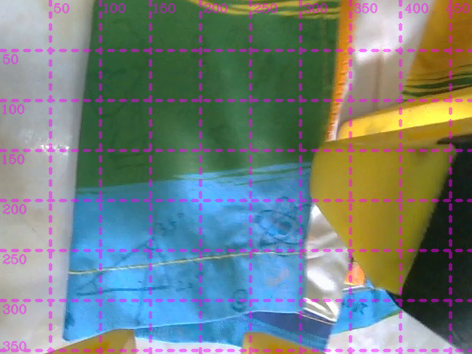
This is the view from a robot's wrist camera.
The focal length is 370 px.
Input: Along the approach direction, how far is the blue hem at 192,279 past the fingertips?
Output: 0.9 inches
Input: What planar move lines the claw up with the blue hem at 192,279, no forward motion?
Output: right: 0.0 inches and up: 0.2 inches
